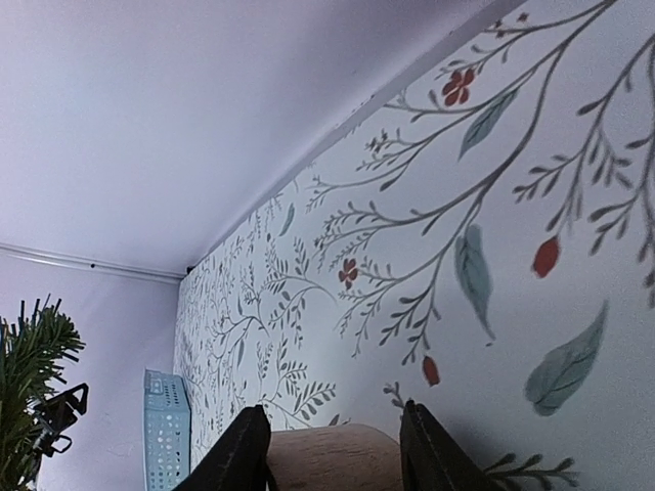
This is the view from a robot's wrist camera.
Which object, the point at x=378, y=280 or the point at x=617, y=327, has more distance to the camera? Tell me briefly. I'd go with the point at x=378, y=280.
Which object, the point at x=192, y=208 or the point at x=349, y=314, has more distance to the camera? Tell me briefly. I'd go with the point at x=192, y=208.
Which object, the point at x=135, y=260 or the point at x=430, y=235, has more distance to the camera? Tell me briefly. I'd go with the point at x=135, y=260.
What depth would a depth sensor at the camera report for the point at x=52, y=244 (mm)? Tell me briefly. Roughly 690 millimeters.
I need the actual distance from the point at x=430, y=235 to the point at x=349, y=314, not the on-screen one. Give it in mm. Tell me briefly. ~56 millimeters
